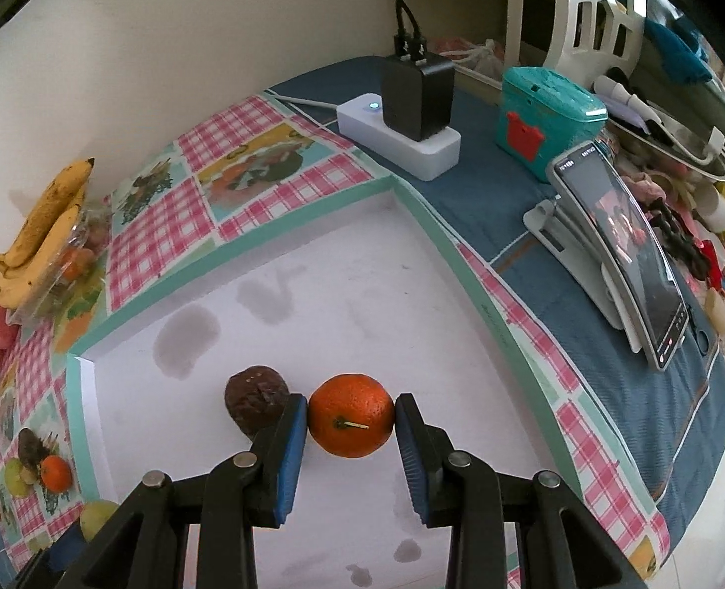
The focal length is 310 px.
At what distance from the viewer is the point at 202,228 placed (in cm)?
22.8

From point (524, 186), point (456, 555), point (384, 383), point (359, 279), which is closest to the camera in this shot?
point (456, 555)

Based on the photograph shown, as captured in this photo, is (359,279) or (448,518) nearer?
(448,518)

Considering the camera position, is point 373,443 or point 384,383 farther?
point 384,383

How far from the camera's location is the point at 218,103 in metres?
0.343

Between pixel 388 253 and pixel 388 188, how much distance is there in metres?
0.045

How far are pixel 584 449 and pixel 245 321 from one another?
233 millimetres

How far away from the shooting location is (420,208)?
0.597 feet

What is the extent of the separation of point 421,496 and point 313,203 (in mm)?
174

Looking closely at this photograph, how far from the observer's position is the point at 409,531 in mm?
126

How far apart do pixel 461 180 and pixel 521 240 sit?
72 millimetres

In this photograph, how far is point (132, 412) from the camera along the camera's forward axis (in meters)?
0.167

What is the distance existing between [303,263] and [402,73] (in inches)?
6.07

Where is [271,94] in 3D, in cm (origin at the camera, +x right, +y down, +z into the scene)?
(-11.8, -27.6, 33.9)

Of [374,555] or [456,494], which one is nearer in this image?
[456,494]

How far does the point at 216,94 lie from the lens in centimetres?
33.0

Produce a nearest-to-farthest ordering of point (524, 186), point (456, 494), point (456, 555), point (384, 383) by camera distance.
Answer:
point (456, 555), point (456, 494), point (384, 383), point (524, 186)

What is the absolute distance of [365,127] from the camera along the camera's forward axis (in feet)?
0.795

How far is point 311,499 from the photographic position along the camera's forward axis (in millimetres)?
138

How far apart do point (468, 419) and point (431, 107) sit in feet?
0.690

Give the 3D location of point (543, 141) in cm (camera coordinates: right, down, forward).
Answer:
(15.0, -12.9, 19.7)

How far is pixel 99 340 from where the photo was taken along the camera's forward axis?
0.579 ft

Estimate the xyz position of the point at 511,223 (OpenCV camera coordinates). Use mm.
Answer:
(113, -55, 209)
